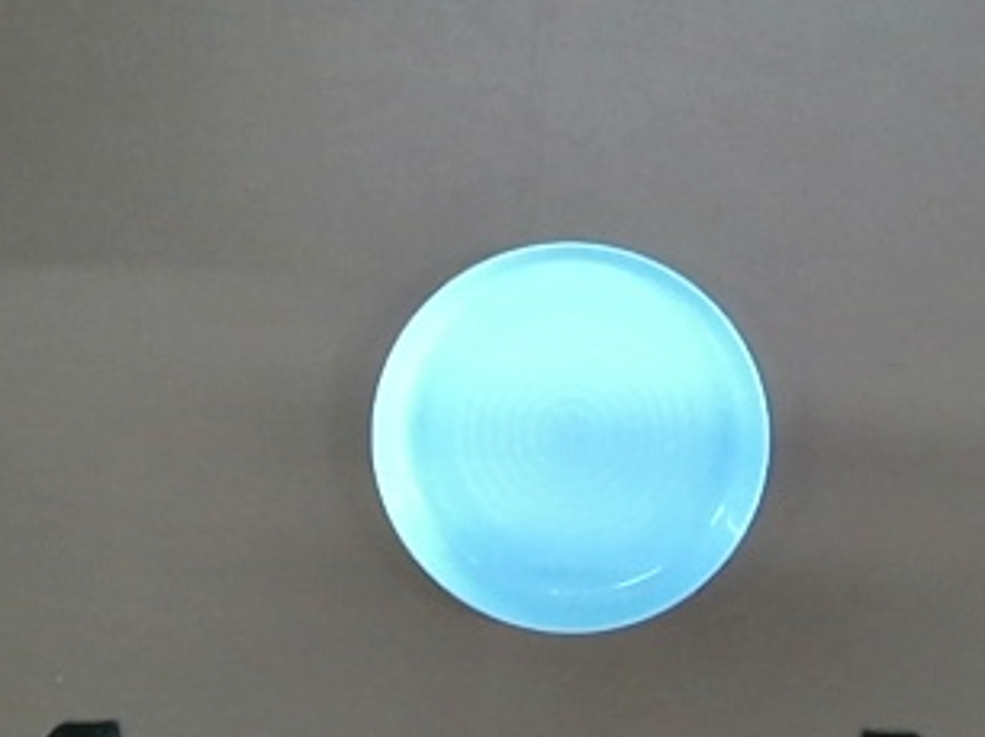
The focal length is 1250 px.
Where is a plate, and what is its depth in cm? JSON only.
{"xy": [568, 407], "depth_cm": 59.4}
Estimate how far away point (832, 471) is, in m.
0.595
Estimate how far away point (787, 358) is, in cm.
59.1
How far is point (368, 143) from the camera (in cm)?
58.8
